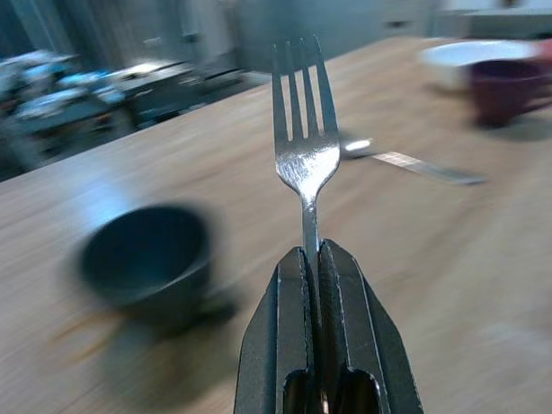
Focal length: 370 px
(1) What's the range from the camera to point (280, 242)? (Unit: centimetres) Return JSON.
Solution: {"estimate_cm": 30.2}
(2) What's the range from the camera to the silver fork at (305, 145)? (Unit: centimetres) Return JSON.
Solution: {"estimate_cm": 13.3}
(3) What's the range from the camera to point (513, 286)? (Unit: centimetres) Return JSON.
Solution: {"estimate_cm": 23.5}
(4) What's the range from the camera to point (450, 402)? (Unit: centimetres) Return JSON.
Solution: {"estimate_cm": 18.2}
